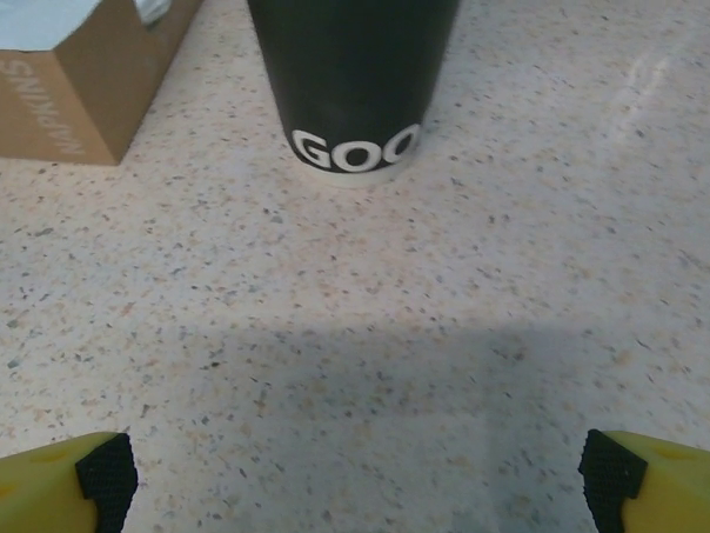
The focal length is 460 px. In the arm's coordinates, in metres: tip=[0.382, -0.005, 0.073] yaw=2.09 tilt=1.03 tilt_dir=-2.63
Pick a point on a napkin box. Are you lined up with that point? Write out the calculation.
Napkin box: at (72, 80)
Where the gripper would land if it went straight down: (352, 500)
Gap right in the image ≈ -0.111 m
Gap up in the image ≈ 0.145 m
Image right, in the arm's axes = (cos(yaw), sin(yaw)) = (cos(2.09), sin(2.09)) = (-0.496, 0.868)
Image up, in the arm's axes = (-sin(yaw), cos(yaw)) = (-0.868, -0.496)
Move = gap right * image right + gap up * image up = -0.111 * (-0.496, 0.868) + 0.145 * (-0.868, -0.496) = (-0.071, -0.168) m
New position = tip + move = (0.382, -0.005) + (-0.071, -0.168) = (0.311, -0.173) m
Distance to move = sqrt((-0.071)^2 + (-0.168)^2) = 0.182 m
Lined up (within 0.02 m)? 0.182 >= 0.02, so no
